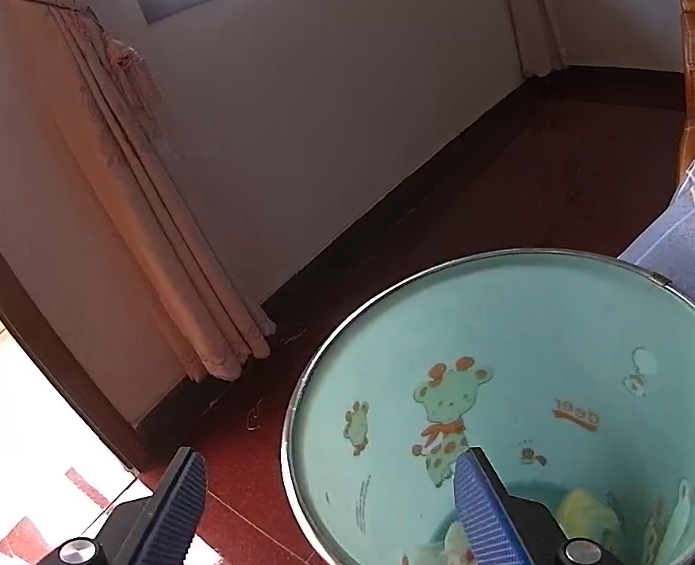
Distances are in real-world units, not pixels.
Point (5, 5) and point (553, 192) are 163 cm apart.
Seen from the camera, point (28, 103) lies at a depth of 71 cm.
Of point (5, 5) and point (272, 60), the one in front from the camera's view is point (5, 5).
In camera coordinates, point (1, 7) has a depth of 62 cm.
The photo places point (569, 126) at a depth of 198 cm.
